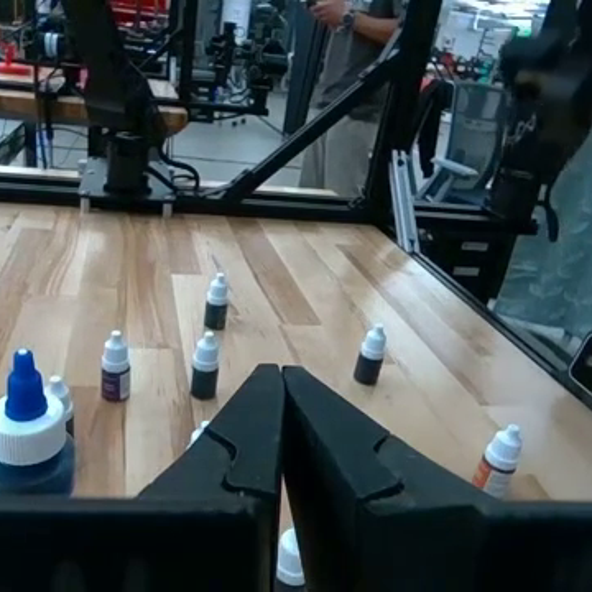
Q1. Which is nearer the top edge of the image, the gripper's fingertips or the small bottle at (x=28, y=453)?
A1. the gripper's fingertips

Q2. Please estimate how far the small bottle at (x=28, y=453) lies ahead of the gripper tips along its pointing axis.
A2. 2.5 in

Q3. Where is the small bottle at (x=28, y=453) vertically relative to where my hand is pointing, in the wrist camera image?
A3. 2.4 in down

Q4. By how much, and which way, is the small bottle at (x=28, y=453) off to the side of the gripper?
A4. 3.4 in to the left

